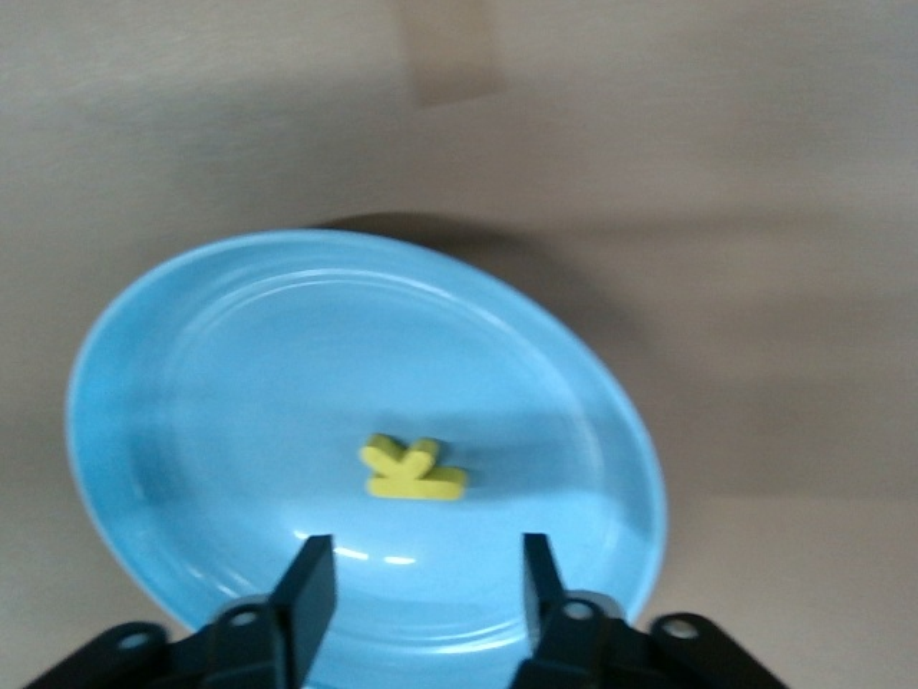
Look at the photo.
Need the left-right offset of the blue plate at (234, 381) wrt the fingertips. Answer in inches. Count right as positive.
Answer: -2.6
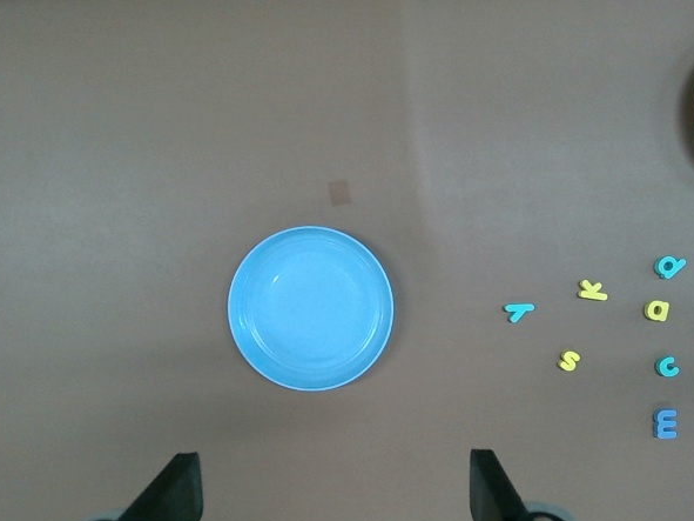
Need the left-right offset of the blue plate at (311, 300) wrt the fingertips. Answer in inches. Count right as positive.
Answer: -2.3
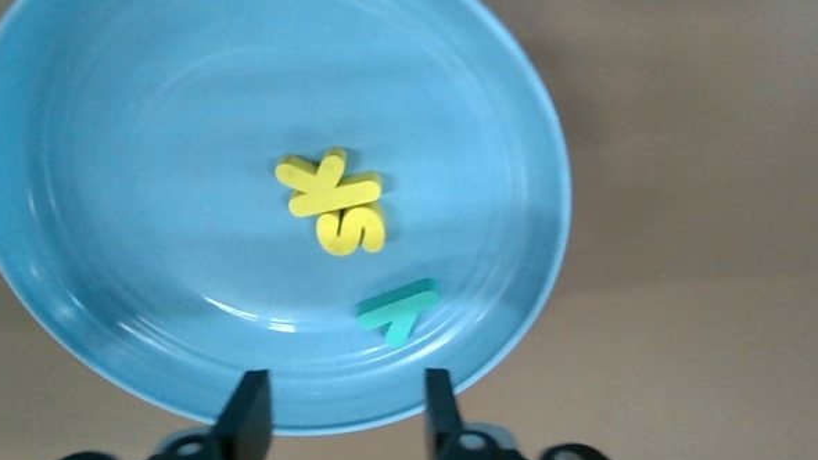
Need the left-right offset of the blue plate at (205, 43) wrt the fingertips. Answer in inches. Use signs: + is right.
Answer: -1.8
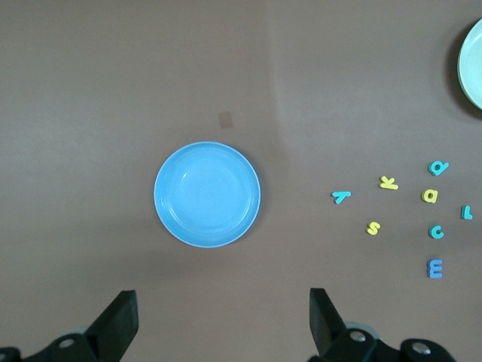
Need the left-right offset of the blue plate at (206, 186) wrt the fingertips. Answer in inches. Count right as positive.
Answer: -2.4
